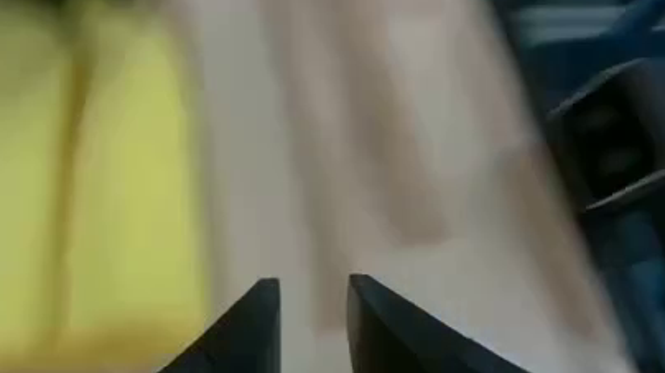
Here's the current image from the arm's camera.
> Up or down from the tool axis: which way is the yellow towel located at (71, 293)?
down
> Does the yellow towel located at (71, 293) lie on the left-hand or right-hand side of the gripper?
left
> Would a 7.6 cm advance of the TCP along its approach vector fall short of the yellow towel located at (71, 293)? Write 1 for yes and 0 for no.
0
